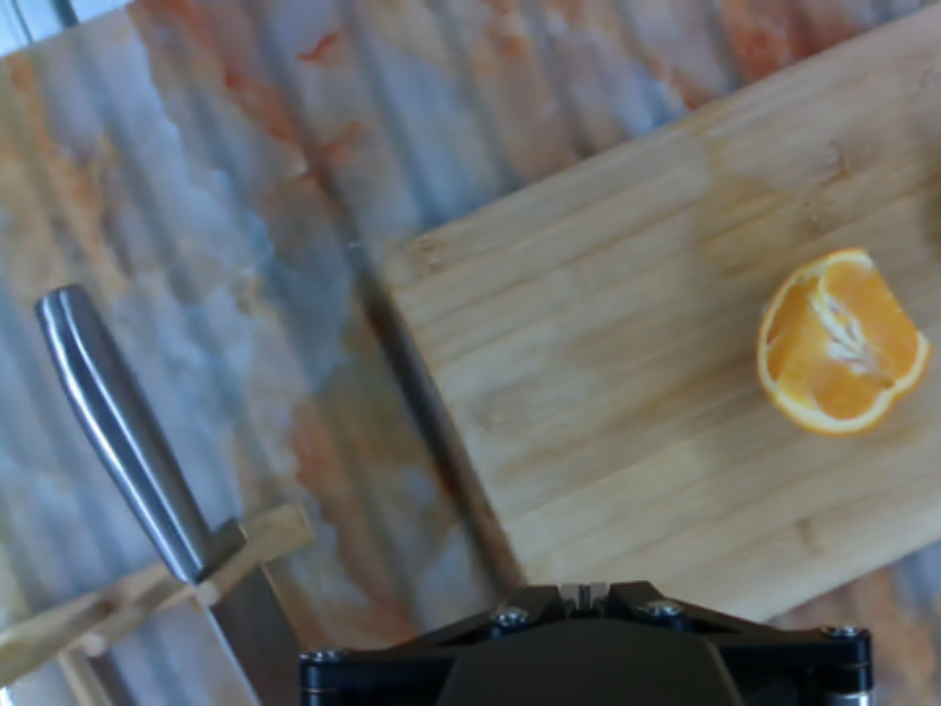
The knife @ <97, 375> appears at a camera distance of 32 cm.
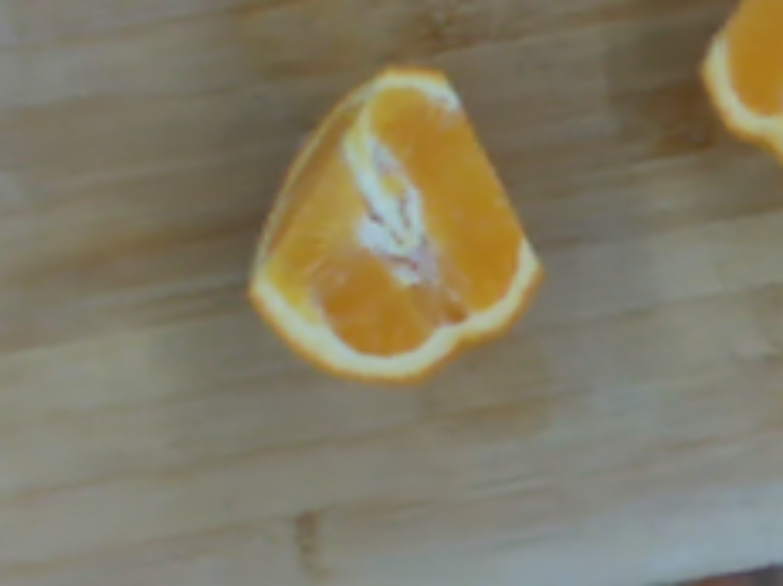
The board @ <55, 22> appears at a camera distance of 42 cm.
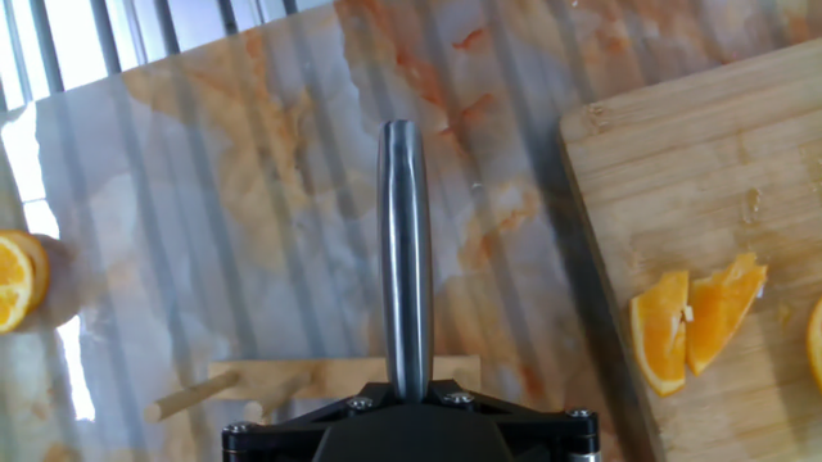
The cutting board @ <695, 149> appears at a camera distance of 33 cm.
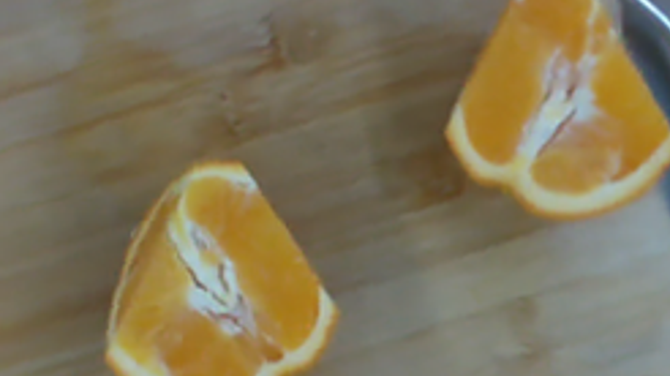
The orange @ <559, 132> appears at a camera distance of 40 cm.
